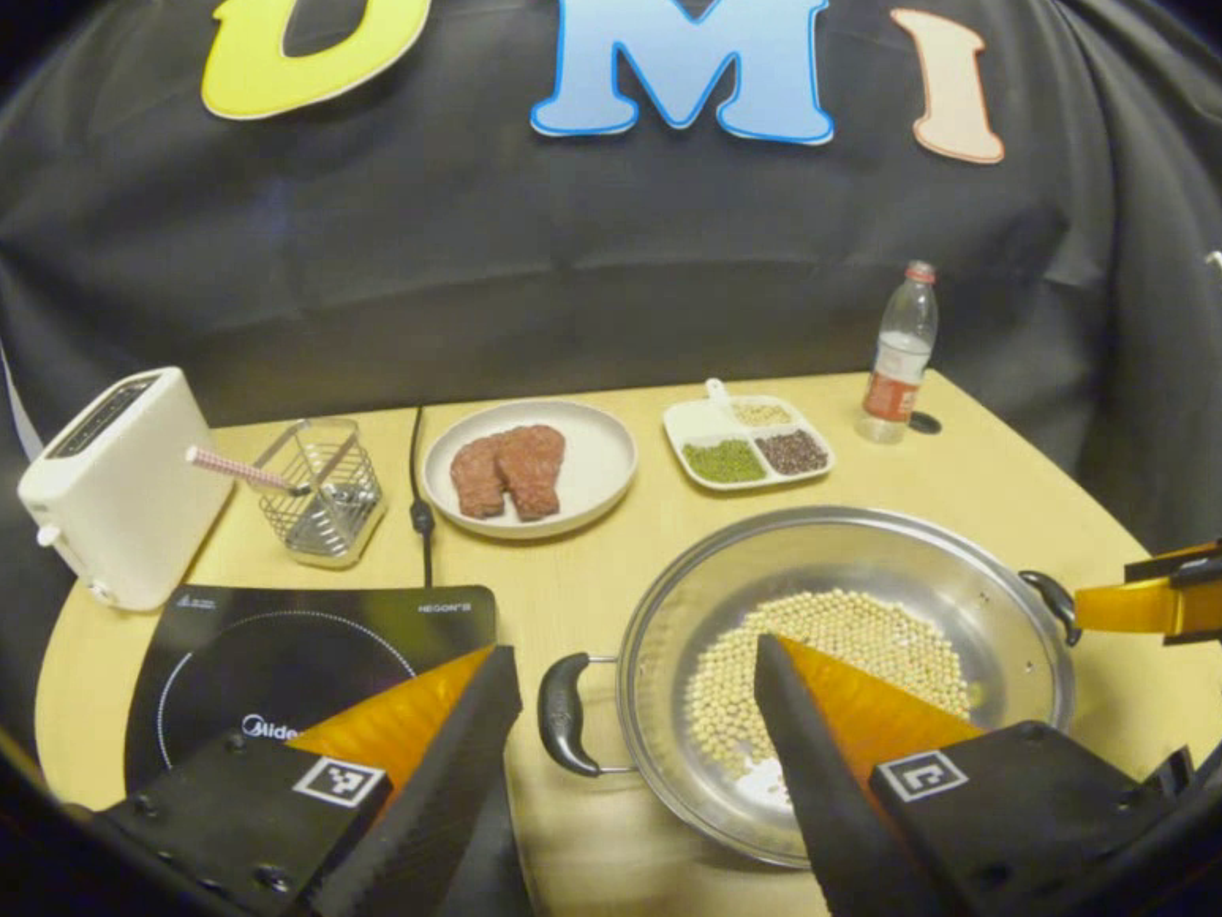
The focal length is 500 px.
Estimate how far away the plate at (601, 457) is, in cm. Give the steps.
True span ≈ 21.9 cm
Edge pixels: (419, 469), (636, 469)
Span in the image = 636 - 419 = 217 px
Distance from the camera = focal length × true span / span in the image = 500 × 21.9 / 217 = 50.5 cm
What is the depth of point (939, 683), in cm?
24.8
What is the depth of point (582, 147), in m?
0.461
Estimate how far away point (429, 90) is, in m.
0.389
